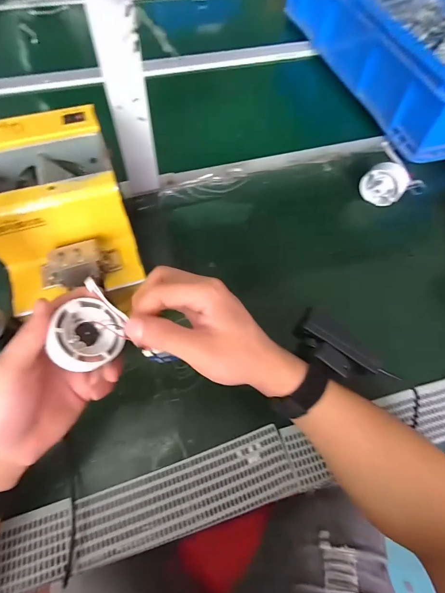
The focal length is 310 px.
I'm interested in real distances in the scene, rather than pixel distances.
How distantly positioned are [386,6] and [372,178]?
1.494 feet

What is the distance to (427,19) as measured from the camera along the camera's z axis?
2.046 feet

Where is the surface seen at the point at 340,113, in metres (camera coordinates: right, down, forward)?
(0.245, -0.378, 0.660)

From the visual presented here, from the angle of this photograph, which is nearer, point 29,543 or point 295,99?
point 29,543

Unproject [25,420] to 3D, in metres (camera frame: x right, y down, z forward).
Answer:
(-0.144, 0.091, 0.221)

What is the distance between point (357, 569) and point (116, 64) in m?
0.663

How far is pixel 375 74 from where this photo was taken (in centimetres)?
54.5

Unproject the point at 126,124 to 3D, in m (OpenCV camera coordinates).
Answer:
(-0.111, -0.198, 0.362)

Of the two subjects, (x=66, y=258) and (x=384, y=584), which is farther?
(x=384, y=584)

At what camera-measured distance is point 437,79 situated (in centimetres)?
42.9

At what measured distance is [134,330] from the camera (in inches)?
8.43

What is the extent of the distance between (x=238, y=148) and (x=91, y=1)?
0.500 metres

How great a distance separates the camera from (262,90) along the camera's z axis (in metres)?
0.704

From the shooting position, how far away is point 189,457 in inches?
11.54

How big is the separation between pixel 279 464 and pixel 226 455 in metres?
0.052

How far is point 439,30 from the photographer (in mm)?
627

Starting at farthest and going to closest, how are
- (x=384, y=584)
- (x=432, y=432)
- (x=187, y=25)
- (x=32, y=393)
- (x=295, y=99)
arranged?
1. (x=187, y=25)
2. (x=295, y=99)
3. (x=384, y=584)
4. (x=432, y=432)
5. (x=32, y=393)

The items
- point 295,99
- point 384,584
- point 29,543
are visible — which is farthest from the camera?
point 295,99

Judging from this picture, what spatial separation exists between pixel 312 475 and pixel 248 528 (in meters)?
0.285

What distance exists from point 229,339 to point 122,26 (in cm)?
30.1

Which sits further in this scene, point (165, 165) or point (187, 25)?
point (187, 25)

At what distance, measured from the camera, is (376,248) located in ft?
1.531

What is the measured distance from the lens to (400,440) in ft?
0.829
